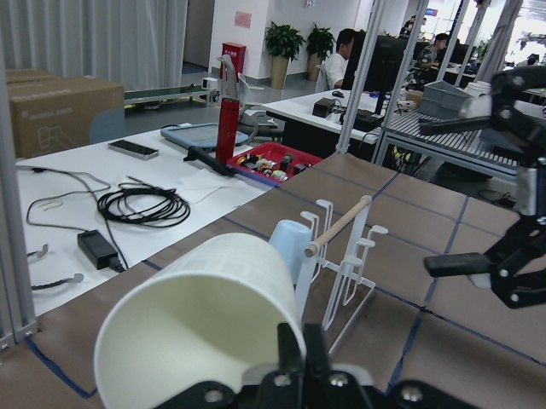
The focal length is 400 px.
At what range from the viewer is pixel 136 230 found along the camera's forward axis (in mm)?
956

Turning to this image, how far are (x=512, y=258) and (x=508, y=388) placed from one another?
469 mm

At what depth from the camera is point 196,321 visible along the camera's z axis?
207mm

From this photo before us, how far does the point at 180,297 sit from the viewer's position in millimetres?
203

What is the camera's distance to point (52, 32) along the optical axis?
10.720ft

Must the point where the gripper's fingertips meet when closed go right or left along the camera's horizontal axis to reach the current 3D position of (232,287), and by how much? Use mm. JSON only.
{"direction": "left", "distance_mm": 36}

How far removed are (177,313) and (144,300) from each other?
2.8 cm

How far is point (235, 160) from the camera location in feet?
4.46

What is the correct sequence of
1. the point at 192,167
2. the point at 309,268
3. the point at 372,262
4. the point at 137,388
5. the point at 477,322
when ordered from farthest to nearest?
the point at 192,167
the point at 372,262
the point at 477,322
the point at 309,268
the point at 137,388

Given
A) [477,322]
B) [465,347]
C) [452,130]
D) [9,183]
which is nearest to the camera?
[452,130]

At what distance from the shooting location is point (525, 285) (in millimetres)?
262

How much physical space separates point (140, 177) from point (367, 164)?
778mm

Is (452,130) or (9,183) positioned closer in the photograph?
(452,130)

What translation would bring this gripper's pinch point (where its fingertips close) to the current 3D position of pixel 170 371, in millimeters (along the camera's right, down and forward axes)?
(-60, 17, 18)

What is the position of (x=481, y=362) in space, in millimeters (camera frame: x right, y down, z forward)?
(339, 258, 649)

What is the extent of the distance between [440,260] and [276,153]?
1.30 metres

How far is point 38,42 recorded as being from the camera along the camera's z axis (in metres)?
3.20

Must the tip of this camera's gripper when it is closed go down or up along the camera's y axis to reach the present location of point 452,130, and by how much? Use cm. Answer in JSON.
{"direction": "up", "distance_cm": 10.4}

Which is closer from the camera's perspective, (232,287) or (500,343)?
(232,287)

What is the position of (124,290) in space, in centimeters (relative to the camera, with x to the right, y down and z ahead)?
(-25.0, 14.0, 65.9)

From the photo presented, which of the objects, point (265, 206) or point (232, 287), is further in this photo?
point (265, 206)

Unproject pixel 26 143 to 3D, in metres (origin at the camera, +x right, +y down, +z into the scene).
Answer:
(-1.599, -0.403, 2.533)

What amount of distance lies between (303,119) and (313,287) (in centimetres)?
152.7

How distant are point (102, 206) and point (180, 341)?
0.90m

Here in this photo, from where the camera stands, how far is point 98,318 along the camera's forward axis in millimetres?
596

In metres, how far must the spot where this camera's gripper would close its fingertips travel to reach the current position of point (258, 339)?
0.05

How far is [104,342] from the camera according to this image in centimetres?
15.1
